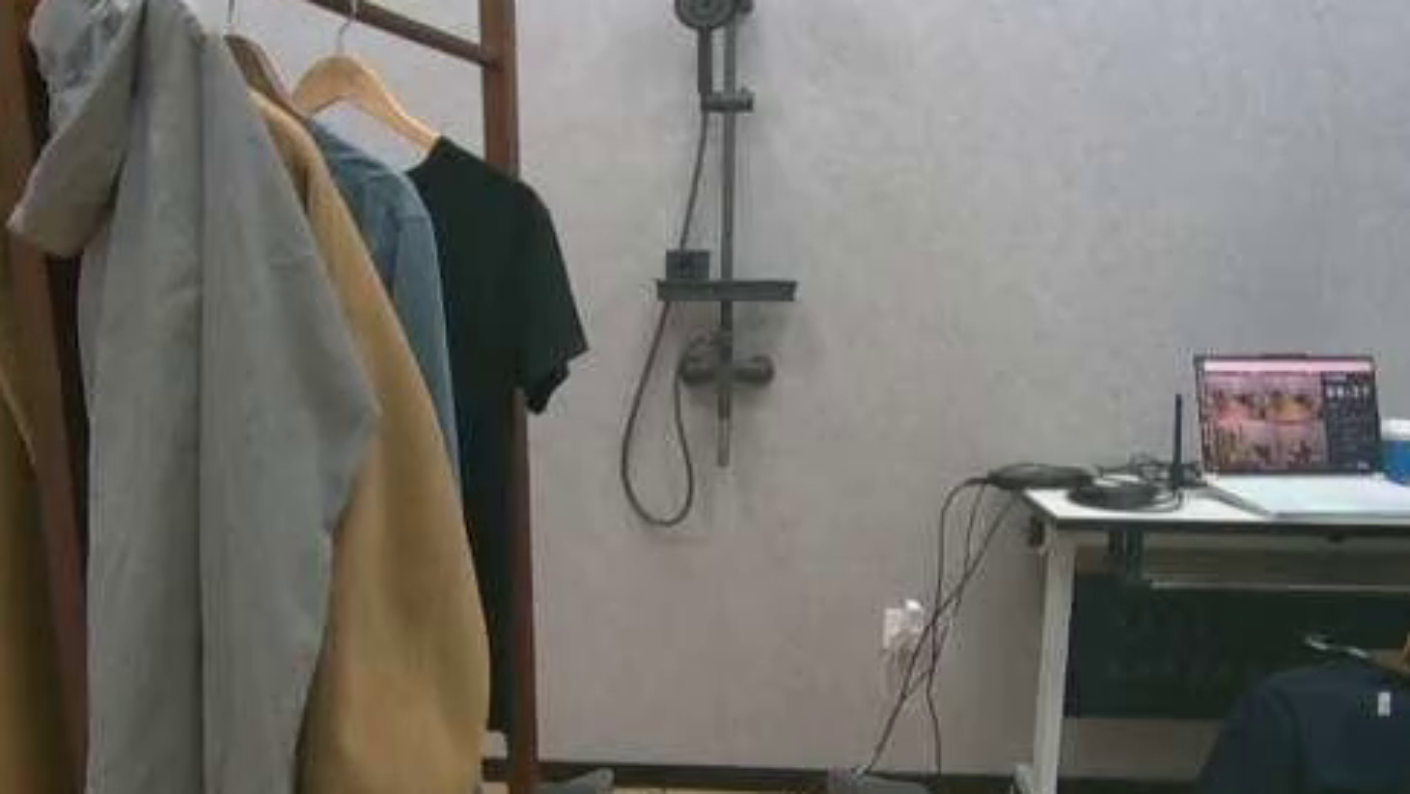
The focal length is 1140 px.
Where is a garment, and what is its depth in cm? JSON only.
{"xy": [230, 401], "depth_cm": 72.7}
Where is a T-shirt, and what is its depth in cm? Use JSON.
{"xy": [511, 317], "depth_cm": 125.2}
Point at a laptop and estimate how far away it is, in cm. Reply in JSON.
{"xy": [1289, 424], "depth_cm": 208.4}
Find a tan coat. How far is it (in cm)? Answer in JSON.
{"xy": [403, 676], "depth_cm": 86.9}
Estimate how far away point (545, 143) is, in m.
2.311
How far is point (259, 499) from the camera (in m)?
0.732
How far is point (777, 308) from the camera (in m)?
2.346
